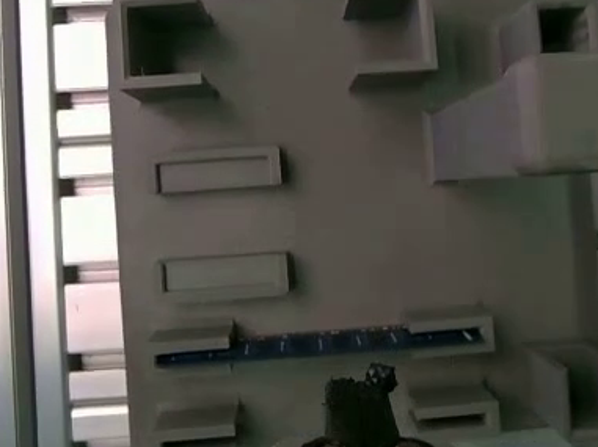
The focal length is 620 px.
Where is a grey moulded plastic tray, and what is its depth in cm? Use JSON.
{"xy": [297, 247], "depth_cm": 27.8}
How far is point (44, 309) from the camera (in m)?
0.28
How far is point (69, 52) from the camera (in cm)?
28.3
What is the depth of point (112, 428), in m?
0.28
